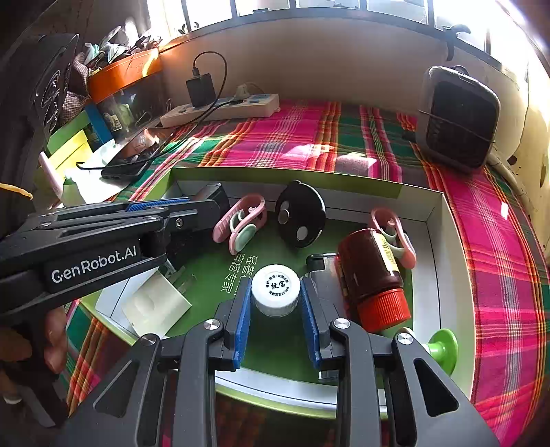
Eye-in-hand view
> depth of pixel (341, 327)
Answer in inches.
3
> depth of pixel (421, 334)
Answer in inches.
4
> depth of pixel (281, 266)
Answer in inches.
5
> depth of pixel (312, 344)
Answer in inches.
3
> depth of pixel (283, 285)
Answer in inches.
4
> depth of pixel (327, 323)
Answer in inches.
3
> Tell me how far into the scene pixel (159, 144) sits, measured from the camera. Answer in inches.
12
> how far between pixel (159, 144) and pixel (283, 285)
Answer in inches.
13
